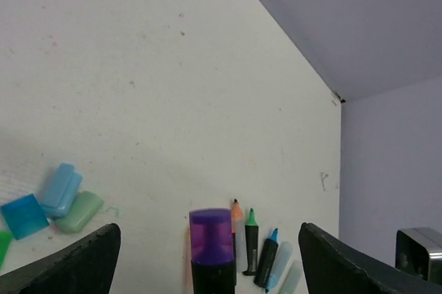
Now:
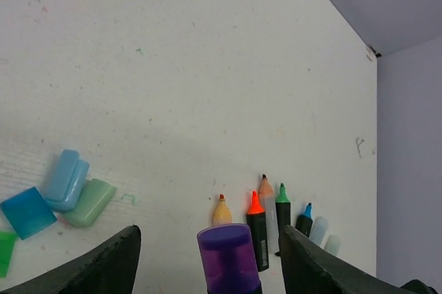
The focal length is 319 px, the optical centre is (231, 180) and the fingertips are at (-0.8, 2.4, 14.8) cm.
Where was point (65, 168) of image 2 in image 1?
[62, 179]
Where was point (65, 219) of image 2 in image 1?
[56, 225]
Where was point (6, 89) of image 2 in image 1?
[15, 108]
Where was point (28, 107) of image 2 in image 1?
[33, 124]
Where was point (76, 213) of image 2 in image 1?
[67, 220]
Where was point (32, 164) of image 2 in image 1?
[31, 174]
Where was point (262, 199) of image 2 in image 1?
[233, 221]
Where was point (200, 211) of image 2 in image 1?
[176, 228]
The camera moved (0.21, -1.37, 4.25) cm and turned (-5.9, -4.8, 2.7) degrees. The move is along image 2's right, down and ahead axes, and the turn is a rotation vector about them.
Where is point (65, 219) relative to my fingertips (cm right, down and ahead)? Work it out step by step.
Same point in image 1: (56, 225)
Lens distortion: small
With the camera's turn undone = (56, 225) rotated by (5.9, 4.8, -2.7) degrees = (92, 198)
Parallax in x = 92 − 65 = 27 px
Pixels from centre = 92 − 231 = -139 px
Depth = (focal length × move right − pixels from centre × move ahead) ÷ parallax = (319 × 0.21 − (-139) × 4.25) ÷ 27 = (66.99 − (-590.75)) ÷ 27 = 657.74 ÷ 27 = 24.4 cm
Right of the camera ≈ -12.9 cm
Down from the camera ≈ 3.0 cm
Offset = (right, down, depth) − fingertips = (-12.9, 3.0, 24.4) − (-0.8, 2.4, 14.8) = (-12.1, 0.6, 9.6) cm
Between the fingers? no
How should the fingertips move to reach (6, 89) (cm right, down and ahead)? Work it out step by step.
Same point in image 1: (15, 108)
Lens distortion: small
With the camera's turn undone = (15, 108) rotated by (5.9, 4.8, -2.7) degrees = (43, 87)
Parallax in x = 43 − 6 = 37 px
Pixels from centre = 43 − 231 = -188 px
Depth = (focal length × move right − pixels from centre × move ahead) ÷ parallax = (319 × 0.21 − (-188) × 4.25) ÷ 37 = (66.99 − (-799)) ÷ 37 = 865.99 ÷ 37 = 23.4 cm
Right of the camera ≈ -16.8 cm
Down from the camera ≈ -6.8 cm
Offset = (right, down, depth) − fingertips = (-16.8, -6.8, 23.4) − (-0.8, 2.4, 14.8) = (-16.0, -9.2, 8.6) cm
Between the fingers? no
